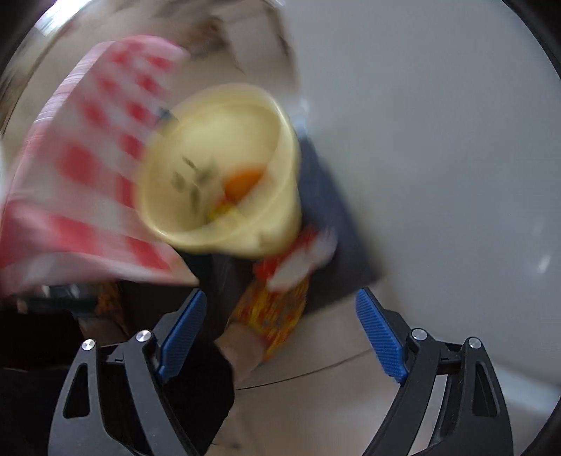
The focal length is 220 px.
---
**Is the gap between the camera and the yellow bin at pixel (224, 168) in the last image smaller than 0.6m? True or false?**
true

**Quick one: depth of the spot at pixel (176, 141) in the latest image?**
0.263m

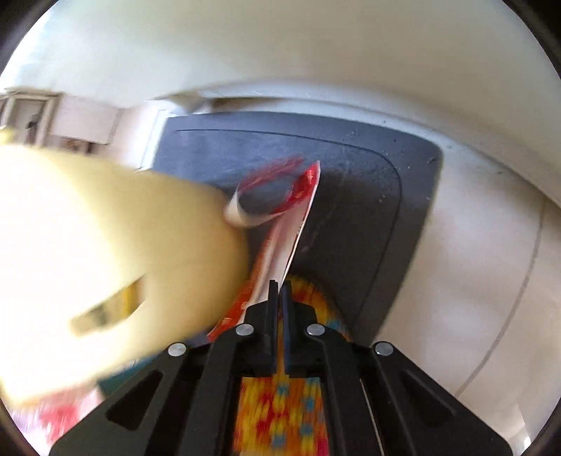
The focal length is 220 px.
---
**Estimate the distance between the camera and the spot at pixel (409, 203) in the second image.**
0.123m

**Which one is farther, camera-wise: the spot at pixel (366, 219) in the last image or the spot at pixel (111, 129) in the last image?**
the spot at pixel (111, 129) in the last image

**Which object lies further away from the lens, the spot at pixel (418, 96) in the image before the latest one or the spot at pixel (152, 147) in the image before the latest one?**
the spot at pixel (152, 147) in the image before the latest one

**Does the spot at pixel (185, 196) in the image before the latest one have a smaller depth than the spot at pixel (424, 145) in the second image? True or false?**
false

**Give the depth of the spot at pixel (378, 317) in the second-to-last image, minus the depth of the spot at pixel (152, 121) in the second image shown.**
-0.178m

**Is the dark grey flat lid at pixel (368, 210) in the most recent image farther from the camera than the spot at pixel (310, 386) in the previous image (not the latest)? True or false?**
false

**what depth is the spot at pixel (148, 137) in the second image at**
0.267m

